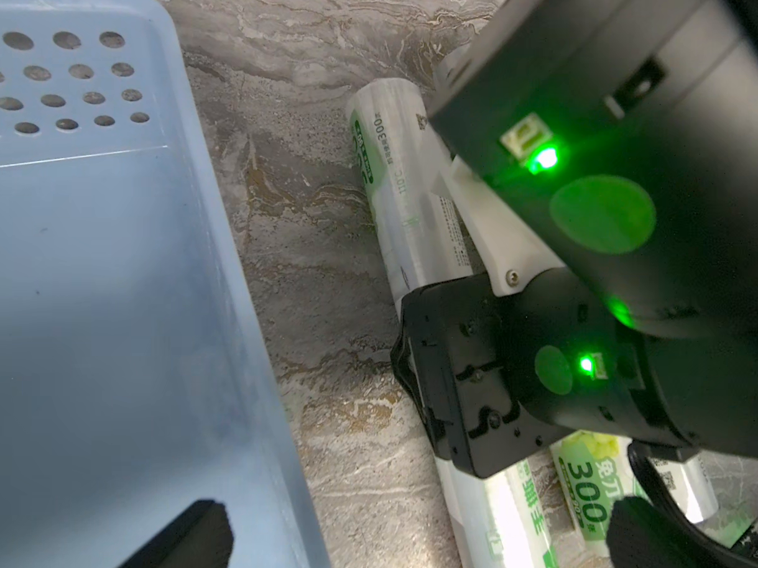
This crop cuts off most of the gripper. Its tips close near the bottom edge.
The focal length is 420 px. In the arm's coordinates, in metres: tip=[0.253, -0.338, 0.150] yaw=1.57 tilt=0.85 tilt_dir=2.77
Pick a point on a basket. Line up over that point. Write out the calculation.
Basket: pixel (25, 325)
Spot straight below the gripper: (321, 478)
Gap right in the image: about -0.135 m
Gap up in the image: about 0.065 m
Image right, in the arm's axes = (cos(yaw), sin(yaw)) = (cos(1.57), sin(1.57)) = (0.001, 1.000)
Image up, in the arm's axes = (-sin(yaw), cos(yaw)) = (-1.000, 0.001)
Move = gap right * image right + gap up * image up = -0.135 * (0.001, 1.000) + 0.065 * (-1.000, 0.001) = (-0.065, -0.135) m
Goal = tip + move = (0.253, -0.338) + (-0.065, -0.135) = (0.188, -0.473) m
Length of the move = sqrt((-0.065)^2 + (-0.135)^2) = 0.150 m
Lined up before the move (within 0.02 m)? 0.150 >= 0.02, so no
